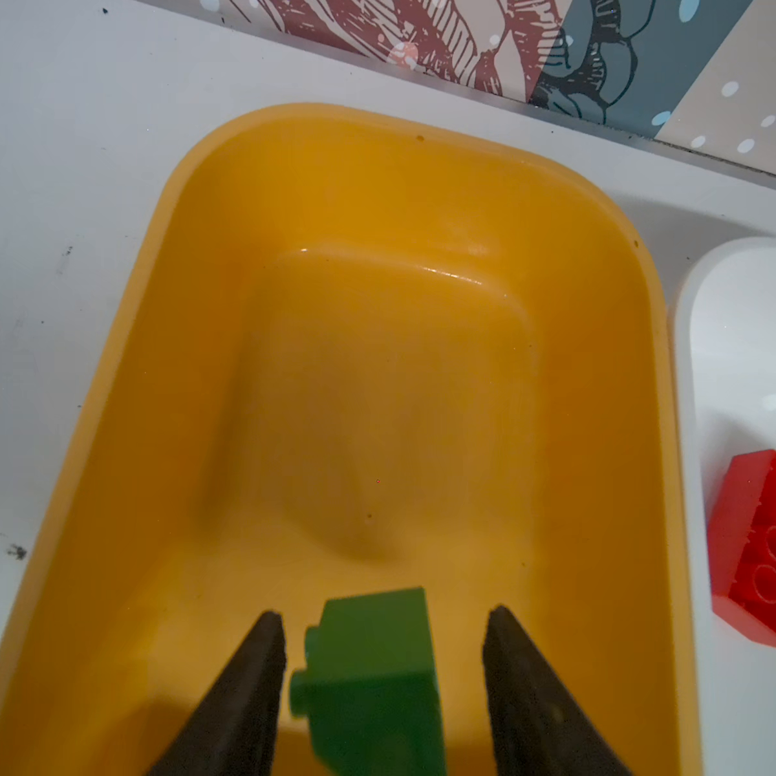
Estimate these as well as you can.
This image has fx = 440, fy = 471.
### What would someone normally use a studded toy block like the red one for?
It is normally used for building things by snapping it together with other blocks.

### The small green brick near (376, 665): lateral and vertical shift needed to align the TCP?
Go 0.001 m left and 0.001 m down.

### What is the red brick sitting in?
The red brick is in the white container on the right.

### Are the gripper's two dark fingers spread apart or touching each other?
Spread apart

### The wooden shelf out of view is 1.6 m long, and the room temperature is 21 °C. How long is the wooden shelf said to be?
1.6 m

